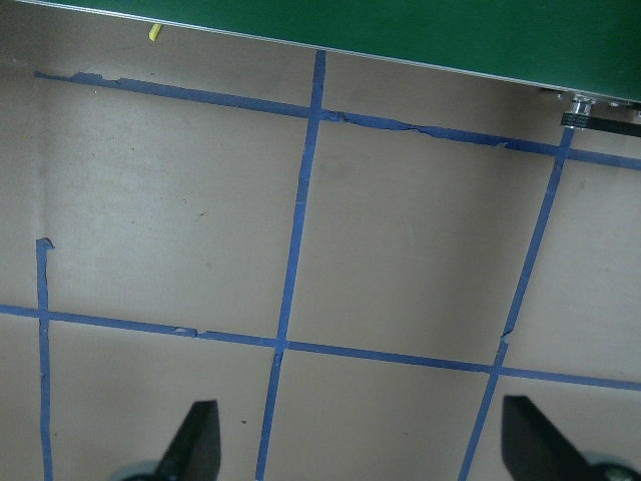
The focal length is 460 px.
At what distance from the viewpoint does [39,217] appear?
45.0 cm

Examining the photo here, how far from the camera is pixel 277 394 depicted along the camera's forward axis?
0.514 metres

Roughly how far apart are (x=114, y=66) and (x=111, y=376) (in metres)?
0.319

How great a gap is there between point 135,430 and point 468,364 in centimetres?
38.1

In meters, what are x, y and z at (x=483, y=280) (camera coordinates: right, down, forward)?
(0.164, 0.042, 0.480)

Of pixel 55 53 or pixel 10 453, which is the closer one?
pixel 55 53

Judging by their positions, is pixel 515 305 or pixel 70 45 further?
pixel 515 305

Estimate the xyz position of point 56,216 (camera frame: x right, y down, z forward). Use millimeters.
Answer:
(-261, -22, 450)

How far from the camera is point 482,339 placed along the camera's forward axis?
50.0cm

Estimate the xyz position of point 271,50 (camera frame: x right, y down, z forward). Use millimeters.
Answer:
(-47, -167, 410)

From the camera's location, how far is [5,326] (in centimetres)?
48.3

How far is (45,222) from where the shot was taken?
451mm

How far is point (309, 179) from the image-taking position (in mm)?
445

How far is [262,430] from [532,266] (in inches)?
13.62

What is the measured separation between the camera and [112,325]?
486 millimetres

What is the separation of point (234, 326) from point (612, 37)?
41.9 centimetres

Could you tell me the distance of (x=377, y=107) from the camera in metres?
0.427

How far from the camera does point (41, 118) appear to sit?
1.387 ft

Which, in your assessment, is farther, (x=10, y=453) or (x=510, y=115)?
(x=10, y=453)

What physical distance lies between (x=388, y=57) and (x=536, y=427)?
284 mm

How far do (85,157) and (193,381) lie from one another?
0.841 feet
